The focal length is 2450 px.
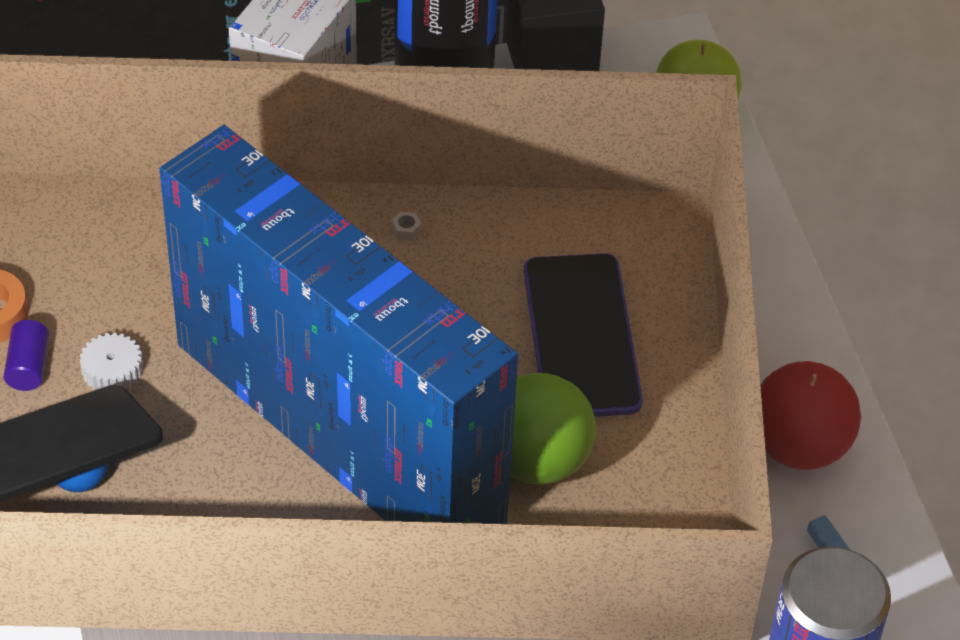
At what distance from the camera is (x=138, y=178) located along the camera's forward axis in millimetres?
1828

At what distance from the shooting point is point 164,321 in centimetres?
174.2

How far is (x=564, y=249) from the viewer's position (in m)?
1.796

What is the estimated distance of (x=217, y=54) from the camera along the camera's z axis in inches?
89.97

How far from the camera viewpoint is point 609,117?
69.88 inches

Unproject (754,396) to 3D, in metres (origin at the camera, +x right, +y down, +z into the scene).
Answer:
(0.176, 0.049, 1.567)

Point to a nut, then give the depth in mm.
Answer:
(407, 220), 1804 mm

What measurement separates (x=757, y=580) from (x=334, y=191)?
0.483 metres

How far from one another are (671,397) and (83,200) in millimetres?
462

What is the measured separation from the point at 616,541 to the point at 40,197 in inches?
22.17

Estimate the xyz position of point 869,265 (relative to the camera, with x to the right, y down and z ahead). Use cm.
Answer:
(47.0, -6.6, 295.4)

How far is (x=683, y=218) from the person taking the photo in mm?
1819

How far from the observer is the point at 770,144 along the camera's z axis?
3.076 metres

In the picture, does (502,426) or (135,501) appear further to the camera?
(135,501)

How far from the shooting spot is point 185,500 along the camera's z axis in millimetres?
1645

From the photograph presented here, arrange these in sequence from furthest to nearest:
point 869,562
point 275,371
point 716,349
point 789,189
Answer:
point 789,189
point 716,349
point 275,371
point 869,562

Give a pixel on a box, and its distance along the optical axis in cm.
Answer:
(555, 34), 187.0 cm

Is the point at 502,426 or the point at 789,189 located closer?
the point at 502,426

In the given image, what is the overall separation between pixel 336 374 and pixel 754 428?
0.881 feet
